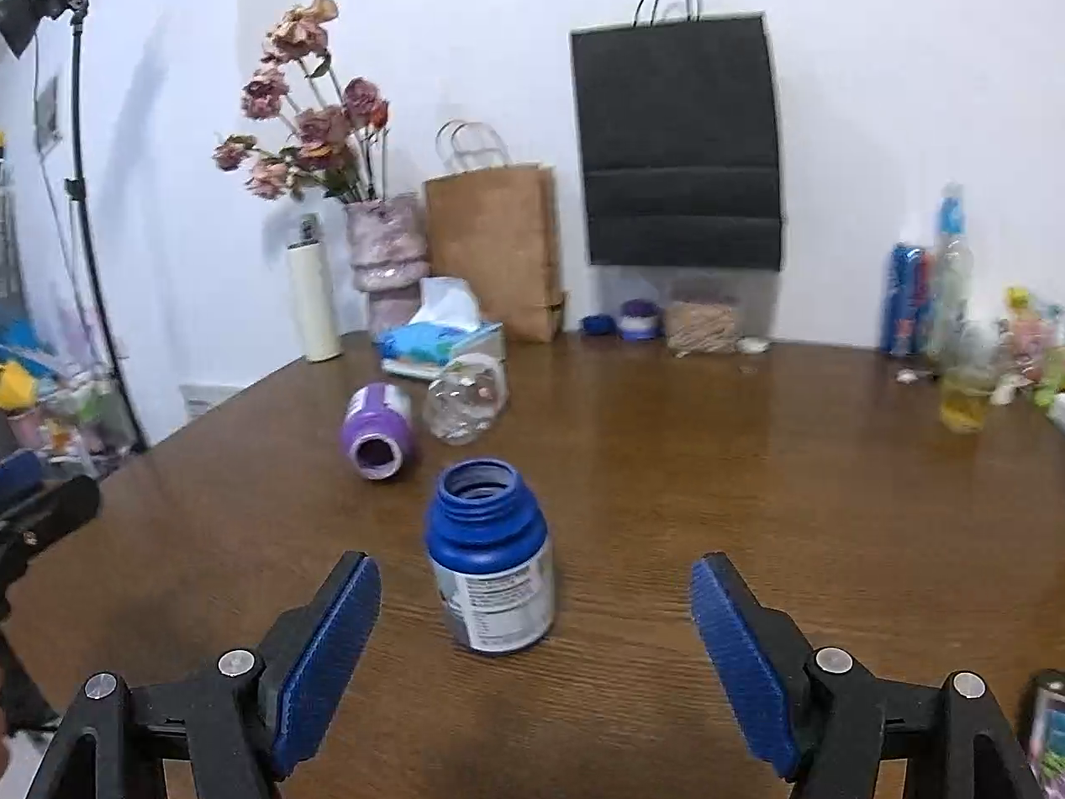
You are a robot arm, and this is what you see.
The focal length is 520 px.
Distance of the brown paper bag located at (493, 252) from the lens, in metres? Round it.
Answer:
0.73
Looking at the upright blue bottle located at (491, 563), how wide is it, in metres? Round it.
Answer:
0.06
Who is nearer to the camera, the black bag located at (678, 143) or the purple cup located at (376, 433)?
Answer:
purple cup
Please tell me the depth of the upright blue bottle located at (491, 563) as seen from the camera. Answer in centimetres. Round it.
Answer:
23
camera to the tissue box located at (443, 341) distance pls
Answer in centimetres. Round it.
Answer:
61
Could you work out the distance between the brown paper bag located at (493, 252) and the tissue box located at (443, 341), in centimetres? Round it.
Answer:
20
